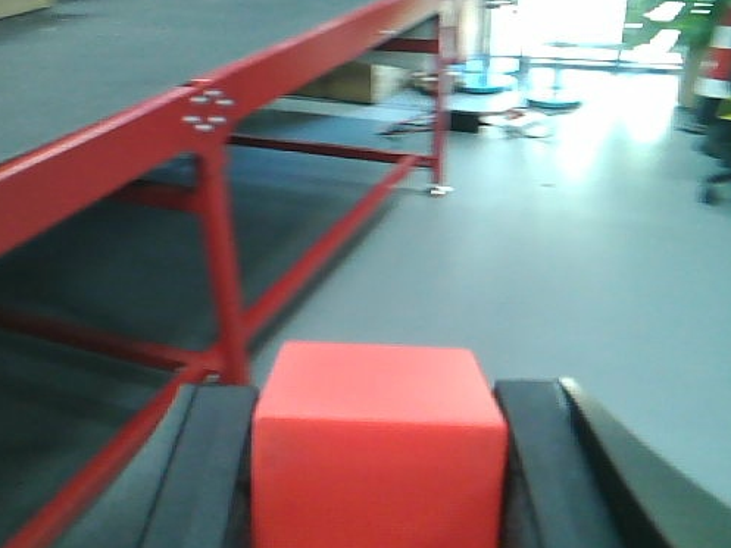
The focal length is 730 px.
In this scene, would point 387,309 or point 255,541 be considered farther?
point 387,309

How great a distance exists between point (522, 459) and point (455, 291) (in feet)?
6.490

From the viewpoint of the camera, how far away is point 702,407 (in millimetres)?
1601

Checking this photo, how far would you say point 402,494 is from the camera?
0.098m

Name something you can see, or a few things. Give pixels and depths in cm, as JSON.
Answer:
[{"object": "magnetic block", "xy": [378, 476], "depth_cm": 9.7}]

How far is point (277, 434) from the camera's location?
9.6cm

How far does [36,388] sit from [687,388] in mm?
1501

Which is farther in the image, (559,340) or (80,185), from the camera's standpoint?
(559,340)

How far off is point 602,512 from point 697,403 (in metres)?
1.698

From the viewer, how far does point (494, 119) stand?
11.034ft

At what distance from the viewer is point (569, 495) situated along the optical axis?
0.291 feet

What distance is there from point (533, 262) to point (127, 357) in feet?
3.903

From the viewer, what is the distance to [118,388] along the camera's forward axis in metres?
1.730

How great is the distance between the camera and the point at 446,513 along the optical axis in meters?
0.099

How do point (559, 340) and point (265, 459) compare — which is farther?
point (559, 340)

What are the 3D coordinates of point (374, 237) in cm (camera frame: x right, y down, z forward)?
(3.0, -12.2, 238.5)

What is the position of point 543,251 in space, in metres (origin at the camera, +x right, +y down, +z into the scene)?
(0.547, -0.069, 2.237)

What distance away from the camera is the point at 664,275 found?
208.3 cm
